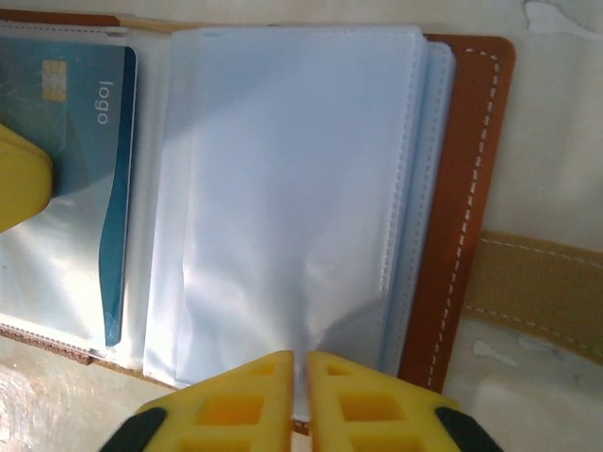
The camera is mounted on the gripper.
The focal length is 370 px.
<question>Tell me how far into the scene the spot at (x=471, y=47) sits, measured from the camera. A rough figure will do. Answer in a sentence.</question>
<answer>The spot at (x=471, y=47) appears at a camera distance of 8 centimeters.</answer>
<question>The spot at (x=448, y=409) or the spot at (x=279, y=246): which one is nearer the camera? Answer in a sentence.</question>
<answer>Of the spot at (x=279, y=246) and the spot at (x=448, y=409), the one nearer the lens is the spot at (x=448, y=409).</answer>
<question>How far is the spot at (x=82, y=106) located from the spot at (x=384, y=160)? A rough figure will do. Answer in a sentence.</question>
<answer>The estimated distance from the spot at (x=384, y=160) to the spot at (x=82, y=106) is 9 centimeters.</answer>
<question>Order the spot at (x=126, y=273) and the spot at (x=384, y=160) by distance to the camera: which is closest? Answer in a sentence.</question>
<answer>Of the spot at (x=126, y=273) and the spot at (x=384, y=160), the lower depth value goes to the spot at (x=384, y=160).</answer>
<question>What distance separates the spot at (x=55, y=324) from the spot at (x=279, y=246)? A rough figure will do. Answer in a sentence.</question>
<answer>The distance separating the spot at (x=55, y=324) and the spot at (x=279, y=246) is roughly 8 centimeters.</answer>
<question>Checking: how far is the spot at (x=55, y=324) from my camera right now? A rough figure will do. Answer in a sentence.</question>
<answer>The camera sees the spot at (x=55, y=324) at a depth of 12 centimeters.</answer>
